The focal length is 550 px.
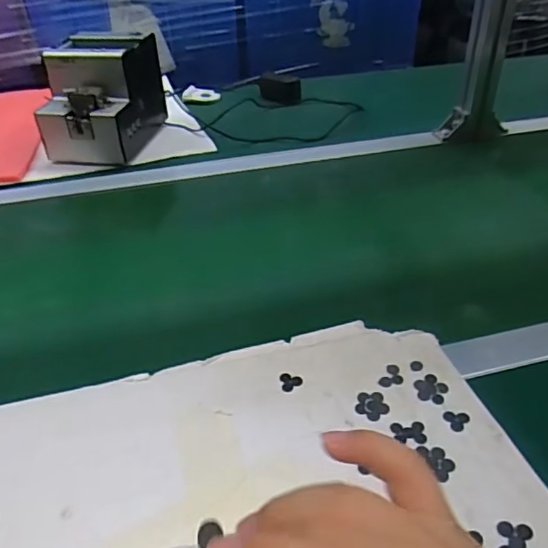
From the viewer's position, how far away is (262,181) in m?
1.202

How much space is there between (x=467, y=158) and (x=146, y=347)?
0.797m

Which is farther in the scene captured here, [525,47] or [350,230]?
[525,47]

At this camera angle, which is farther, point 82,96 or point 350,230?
point 350,230

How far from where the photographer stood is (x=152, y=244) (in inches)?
48.26

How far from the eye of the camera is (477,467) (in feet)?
1.272

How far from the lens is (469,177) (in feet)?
3.174

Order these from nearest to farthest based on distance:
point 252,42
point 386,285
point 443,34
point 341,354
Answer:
point 341,354 < point 386,285 < point 252,42 < point 443,34

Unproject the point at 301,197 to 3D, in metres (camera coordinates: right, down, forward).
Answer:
(0.058, -0.165, 1.175)

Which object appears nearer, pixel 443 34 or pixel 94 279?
pixel 94 279

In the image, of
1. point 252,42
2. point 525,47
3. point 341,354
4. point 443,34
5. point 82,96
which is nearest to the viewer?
point 341,354

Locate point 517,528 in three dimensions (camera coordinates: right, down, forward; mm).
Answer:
(155, 162, 349)

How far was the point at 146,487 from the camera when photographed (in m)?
0.386

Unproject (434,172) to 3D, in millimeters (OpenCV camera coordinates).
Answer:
(296, -187, 1012)

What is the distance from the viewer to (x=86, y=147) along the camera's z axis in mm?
784

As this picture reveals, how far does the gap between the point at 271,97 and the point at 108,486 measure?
824mm

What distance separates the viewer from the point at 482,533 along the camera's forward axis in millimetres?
348

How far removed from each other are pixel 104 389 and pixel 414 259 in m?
0.704

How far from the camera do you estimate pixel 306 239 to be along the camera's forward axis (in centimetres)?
117.2

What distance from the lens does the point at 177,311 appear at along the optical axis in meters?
1.251

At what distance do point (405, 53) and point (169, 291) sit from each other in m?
0.781

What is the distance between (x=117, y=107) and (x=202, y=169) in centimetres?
14.5

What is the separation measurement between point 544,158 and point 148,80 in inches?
40.99
